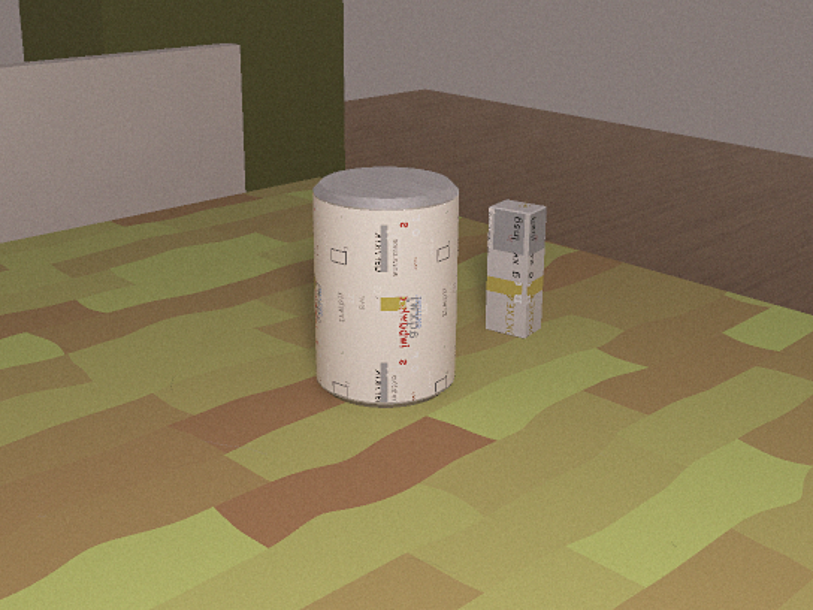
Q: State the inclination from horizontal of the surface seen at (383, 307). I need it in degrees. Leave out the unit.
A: 90
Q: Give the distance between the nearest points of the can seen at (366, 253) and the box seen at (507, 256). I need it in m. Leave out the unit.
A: 0.058
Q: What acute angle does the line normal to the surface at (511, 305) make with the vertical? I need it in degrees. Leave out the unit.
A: 90
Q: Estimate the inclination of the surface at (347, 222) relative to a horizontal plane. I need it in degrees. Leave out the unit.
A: 90
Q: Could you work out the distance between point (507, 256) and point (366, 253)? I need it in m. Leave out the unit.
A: 0.134
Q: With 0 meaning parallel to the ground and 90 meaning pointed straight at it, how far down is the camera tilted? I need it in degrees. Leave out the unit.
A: 20
